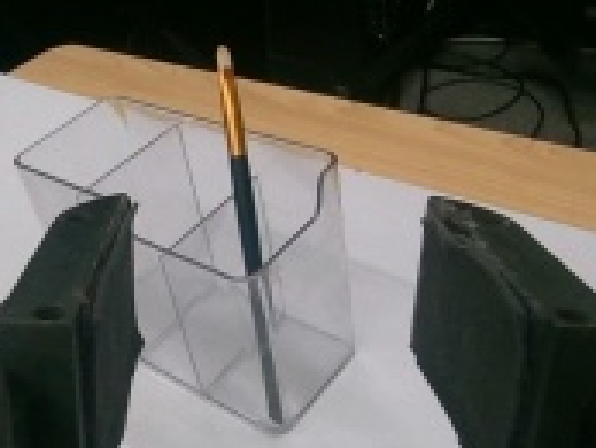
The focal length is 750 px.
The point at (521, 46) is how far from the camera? ~2.03m
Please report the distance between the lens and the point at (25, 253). ~0.43m
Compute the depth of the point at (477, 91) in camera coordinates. ~1.88m
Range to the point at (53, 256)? ~0.09m
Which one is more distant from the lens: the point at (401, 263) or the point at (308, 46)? The point at (308, 46)
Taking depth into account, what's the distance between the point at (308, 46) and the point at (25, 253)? ~1.37m
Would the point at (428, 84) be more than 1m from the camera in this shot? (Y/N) Y
